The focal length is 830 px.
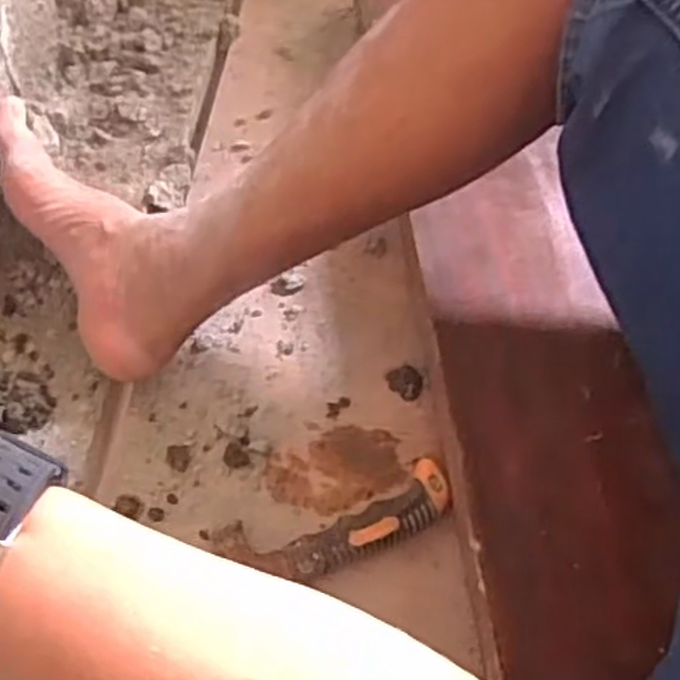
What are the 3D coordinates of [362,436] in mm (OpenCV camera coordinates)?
(13, 73, 627)

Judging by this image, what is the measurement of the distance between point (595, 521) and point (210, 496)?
9.87 inches

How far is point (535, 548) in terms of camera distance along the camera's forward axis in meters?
0.537

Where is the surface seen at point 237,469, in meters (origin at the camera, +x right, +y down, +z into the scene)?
(-0.077, 0.096, 0.604)

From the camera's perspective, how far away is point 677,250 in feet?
1.579

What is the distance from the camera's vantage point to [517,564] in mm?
533

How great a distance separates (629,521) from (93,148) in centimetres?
48.7

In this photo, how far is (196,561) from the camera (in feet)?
0.771

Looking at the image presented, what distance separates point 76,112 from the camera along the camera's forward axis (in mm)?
697

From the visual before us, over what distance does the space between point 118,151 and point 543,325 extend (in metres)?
0.358

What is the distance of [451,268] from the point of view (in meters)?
0.626

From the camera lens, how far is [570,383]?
586mm

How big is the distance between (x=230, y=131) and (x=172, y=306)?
0.211 m

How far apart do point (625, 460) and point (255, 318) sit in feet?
0.900

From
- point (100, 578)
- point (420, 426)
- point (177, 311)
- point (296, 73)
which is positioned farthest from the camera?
point (296, 73)

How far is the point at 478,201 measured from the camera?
2.123ft

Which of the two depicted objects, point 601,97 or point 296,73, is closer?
point 601,97

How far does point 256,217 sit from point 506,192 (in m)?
0.196

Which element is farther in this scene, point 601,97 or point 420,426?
point 420,426

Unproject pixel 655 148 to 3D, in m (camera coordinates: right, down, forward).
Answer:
(0.151, -0.090, 0.481)

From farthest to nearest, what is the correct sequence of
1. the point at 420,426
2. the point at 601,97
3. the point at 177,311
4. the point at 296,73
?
the point at 296,73, the point at 420,426, the point at 177,311, the point at 601,97

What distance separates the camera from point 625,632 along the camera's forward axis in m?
0.515

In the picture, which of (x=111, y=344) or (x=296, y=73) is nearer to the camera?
(x=111, y=344)
